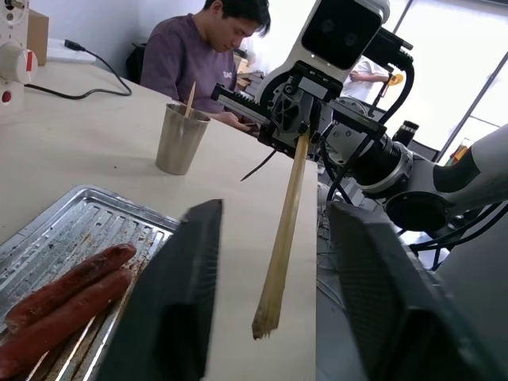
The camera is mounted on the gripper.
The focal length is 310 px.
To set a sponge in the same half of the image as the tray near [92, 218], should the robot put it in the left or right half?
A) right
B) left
B
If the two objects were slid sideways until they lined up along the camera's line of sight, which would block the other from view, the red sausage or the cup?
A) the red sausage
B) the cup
A
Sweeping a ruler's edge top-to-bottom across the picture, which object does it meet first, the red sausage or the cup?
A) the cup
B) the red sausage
A
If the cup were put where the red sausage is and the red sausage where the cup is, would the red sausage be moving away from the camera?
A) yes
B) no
A
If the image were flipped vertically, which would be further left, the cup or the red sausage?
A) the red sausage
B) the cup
A
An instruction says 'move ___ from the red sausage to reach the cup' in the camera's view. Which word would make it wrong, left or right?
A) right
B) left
B
